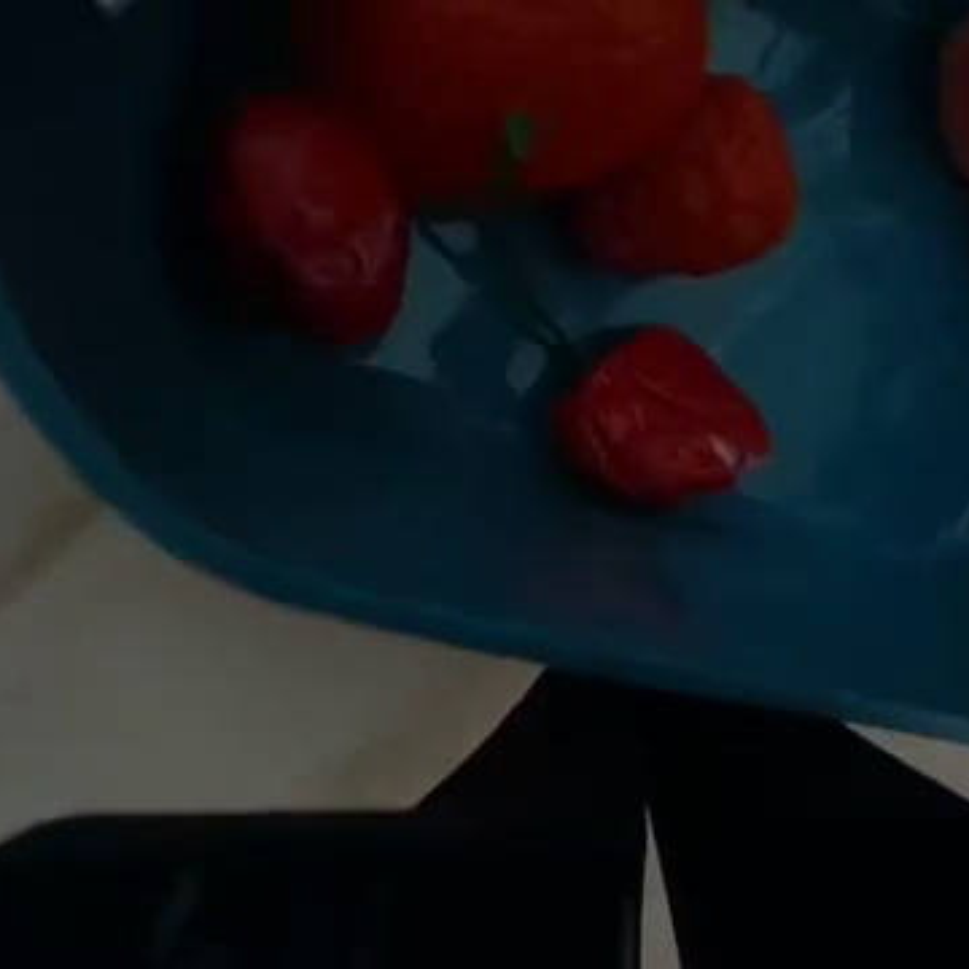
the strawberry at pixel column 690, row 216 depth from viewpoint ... 11 cm
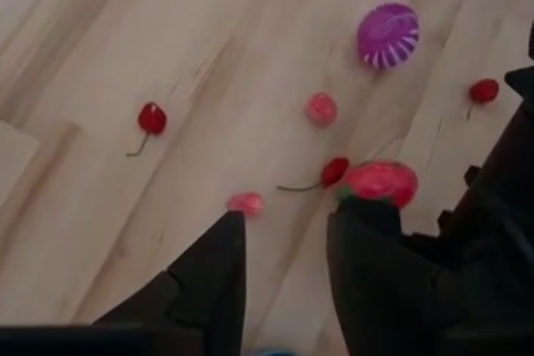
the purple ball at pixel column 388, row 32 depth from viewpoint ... 40 cm
